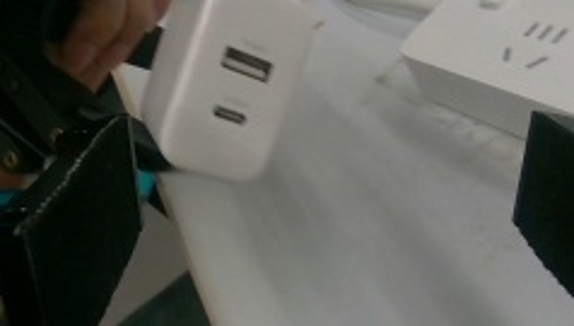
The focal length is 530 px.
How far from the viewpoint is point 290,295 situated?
232 mm

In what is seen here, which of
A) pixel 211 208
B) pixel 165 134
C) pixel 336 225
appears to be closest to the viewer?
pixel 165 134

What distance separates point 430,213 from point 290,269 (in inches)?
2.69

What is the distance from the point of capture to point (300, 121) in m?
0.307

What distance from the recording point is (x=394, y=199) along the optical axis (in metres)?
0.234

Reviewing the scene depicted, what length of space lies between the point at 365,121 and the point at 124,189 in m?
0.188

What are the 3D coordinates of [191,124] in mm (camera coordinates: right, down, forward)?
(-28, -11, 153)

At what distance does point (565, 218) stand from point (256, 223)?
18.9 cm

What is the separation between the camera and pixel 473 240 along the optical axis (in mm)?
201

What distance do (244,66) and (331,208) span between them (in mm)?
114

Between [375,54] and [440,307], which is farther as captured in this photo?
[375,54]

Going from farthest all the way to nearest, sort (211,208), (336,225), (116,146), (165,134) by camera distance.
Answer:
(211,208), (336,225), (165,134), (116,146)

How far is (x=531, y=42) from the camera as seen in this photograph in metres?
0.206

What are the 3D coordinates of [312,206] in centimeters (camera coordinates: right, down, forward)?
(1.2, 2.2, 25.9)

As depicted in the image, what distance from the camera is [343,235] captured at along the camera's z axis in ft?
0.778

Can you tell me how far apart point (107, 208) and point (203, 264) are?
0.186 metres

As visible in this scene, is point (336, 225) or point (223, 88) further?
point (336, 225)

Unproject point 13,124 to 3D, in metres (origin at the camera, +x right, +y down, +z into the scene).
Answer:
(-0.092, -0.013, 0.175)

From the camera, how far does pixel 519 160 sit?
0.211m

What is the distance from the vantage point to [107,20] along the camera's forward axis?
20.9 centimetres

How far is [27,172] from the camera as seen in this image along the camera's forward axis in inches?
6.80

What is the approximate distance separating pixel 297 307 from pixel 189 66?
123 millimetres

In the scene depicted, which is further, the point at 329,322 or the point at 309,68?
the point at 309,68
